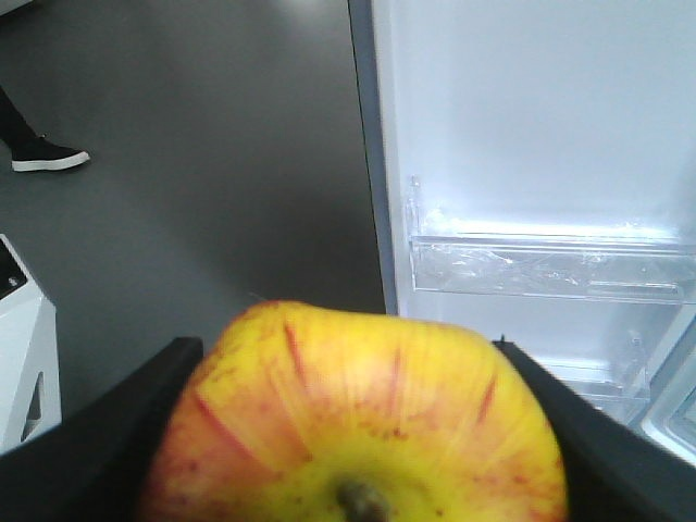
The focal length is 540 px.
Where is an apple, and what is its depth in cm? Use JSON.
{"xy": [320, 413], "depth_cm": 7.7}
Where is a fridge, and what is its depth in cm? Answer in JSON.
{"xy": [530, 125], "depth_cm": 45.2}
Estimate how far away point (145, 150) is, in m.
1.878
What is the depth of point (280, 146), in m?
1.804
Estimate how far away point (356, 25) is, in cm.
40.0
